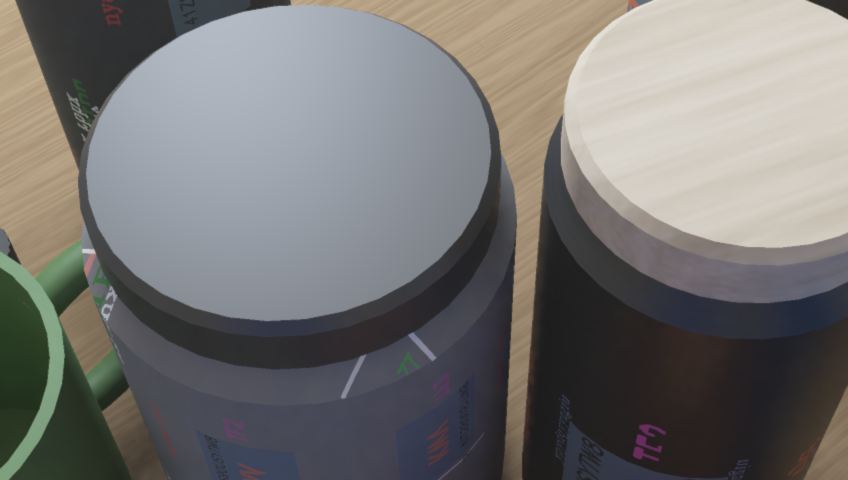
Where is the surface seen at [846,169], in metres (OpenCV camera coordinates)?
(0.069, -0.012, 0.222)

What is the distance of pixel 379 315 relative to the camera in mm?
233

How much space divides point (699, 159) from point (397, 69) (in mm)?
67

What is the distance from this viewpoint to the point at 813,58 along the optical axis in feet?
0.776

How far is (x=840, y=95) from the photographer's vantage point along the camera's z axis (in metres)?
0.232

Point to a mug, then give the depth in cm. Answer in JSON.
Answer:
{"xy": [68, 399], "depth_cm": 28.3}

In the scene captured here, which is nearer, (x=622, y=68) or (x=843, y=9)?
(x=622, y=68)

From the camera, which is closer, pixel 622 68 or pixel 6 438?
pixel 622 68

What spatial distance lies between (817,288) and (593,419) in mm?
63

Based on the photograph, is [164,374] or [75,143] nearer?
[164,374]

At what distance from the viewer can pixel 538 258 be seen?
0.266 metres

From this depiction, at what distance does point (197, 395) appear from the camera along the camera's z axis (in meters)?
0.248

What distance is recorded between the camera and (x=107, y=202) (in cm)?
24.6

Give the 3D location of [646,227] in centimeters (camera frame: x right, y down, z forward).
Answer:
(3.6, -0.2, 21.8)

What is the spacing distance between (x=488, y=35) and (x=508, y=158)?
5.1 cm

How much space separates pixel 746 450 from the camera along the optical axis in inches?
10.32

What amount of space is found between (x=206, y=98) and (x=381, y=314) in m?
0.059

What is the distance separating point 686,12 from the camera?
244mm
